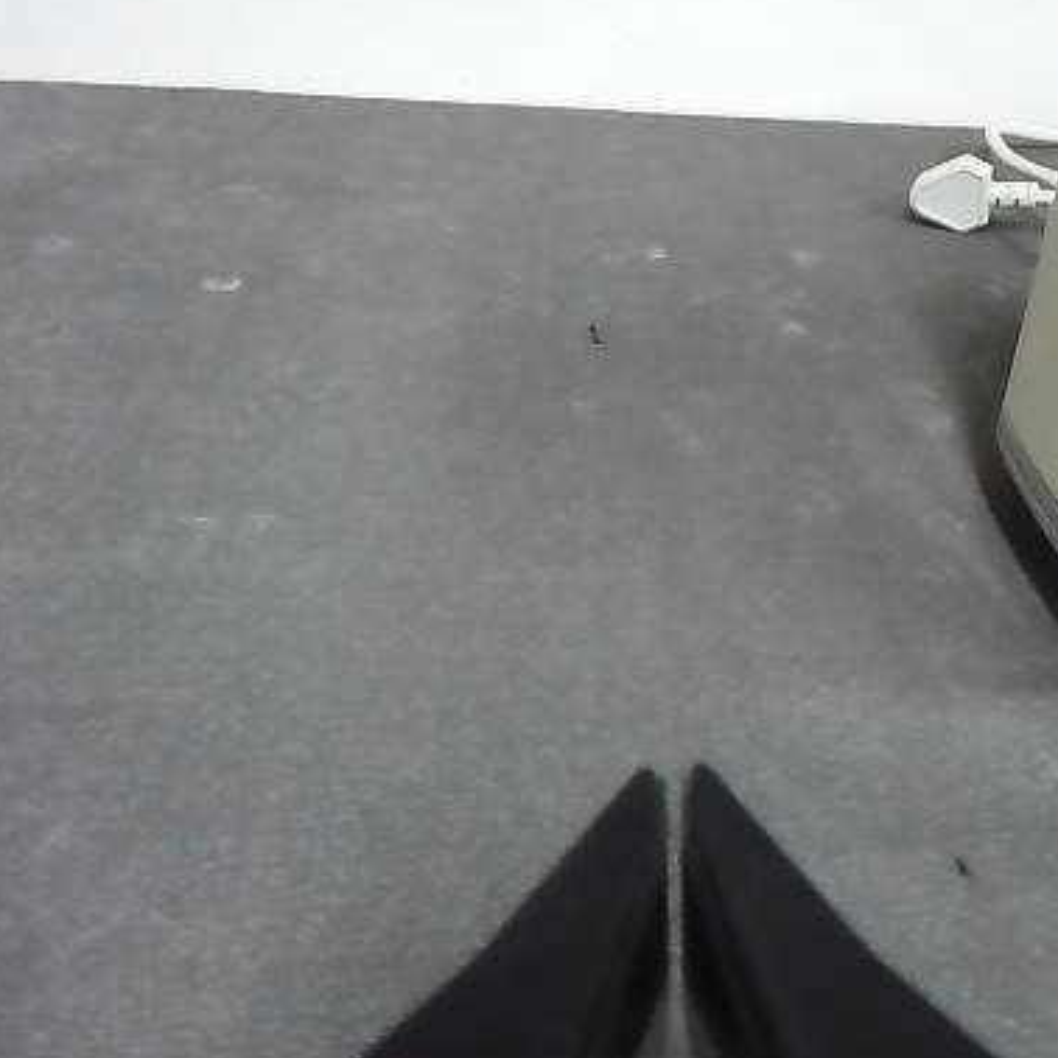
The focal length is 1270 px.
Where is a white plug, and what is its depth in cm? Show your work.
Pixel: (955, 194)
Edge pixels: (966, 154), (989, 220)
Apparent size = √((989 - 966)² + (220 - 154)²) = 70 px
Real size ≈ 3.2 cm
Depth = focal length · real size / apparent size = 1270 · 3.2 / 70 = 58.1 cm
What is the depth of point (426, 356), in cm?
45.6
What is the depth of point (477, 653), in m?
0.324
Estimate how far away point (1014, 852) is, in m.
0.280
